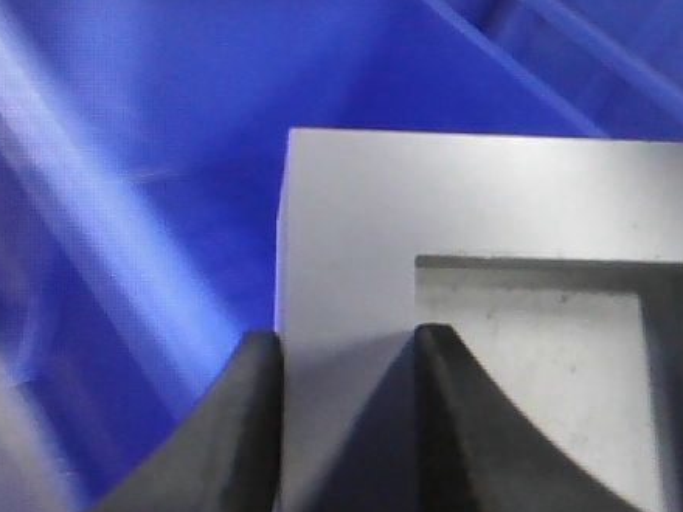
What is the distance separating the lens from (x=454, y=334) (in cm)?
11.6

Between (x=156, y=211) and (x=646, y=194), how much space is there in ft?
1.496

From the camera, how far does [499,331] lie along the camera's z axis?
0.128 metres

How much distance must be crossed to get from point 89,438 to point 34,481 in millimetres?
32

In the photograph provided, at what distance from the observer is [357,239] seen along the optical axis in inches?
4.62

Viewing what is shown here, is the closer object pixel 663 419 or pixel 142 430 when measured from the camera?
pixel 663 419

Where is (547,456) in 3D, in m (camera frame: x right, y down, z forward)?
(0.022, 0.021, 0.084)

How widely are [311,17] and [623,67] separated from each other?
27.2 centimetres

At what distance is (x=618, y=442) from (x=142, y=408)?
215 mm

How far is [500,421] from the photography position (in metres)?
0.091

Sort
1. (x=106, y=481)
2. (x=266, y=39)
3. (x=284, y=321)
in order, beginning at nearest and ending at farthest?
(x=284, y=321), (x=106, y=481), (x=266, y=39)

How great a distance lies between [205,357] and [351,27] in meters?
0.385

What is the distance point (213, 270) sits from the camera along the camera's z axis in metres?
0.527

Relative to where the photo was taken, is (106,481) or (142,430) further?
(106,481)

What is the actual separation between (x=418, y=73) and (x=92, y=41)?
248 mm

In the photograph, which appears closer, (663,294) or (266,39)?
(663,294)

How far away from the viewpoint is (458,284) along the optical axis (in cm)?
12.8

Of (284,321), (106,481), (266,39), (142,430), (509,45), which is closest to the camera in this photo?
(284,321)

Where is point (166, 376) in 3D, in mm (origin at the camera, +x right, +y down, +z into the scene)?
(-60, 41, 272)

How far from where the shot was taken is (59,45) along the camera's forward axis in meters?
0.424

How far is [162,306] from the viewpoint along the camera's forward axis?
0.275m

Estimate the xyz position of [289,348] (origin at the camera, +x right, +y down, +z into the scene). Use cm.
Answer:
(-0.7, 1.3, 11.3)

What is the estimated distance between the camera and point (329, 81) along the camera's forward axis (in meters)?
0.618
